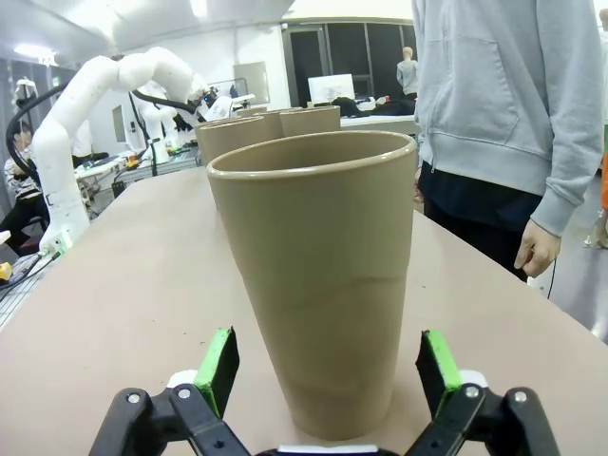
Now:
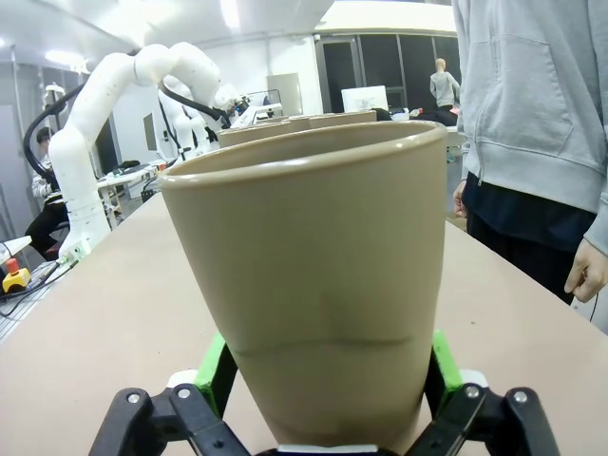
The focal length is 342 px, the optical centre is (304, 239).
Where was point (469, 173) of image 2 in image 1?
[424, 161]
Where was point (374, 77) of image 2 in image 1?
[341, 65]
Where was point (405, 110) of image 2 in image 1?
[370, 99]
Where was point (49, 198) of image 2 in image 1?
[21, 193]
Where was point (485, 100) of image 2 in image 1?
[438, 94]
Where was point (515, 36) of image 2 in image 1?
[465, 36]
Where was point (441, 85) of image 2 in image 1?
[408, 74]
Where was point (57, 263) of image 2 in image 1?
[39, 255]
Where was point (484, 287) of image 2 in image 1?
[426, 259]
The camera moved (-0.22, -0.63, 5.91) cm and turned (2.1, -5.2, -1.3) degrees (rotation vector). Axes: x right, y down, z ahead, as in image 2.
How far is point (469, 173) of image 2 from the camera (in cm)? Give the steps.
In image 1: (424, 161)
Lens distortion: too large to triangulate
Depth ≈ 64.2 cm
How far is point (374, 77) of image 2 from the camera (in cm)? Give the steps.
In image 1: (341, 65)
Lens distortion: too large to triangulate
Depth ≈ 535.5 cm
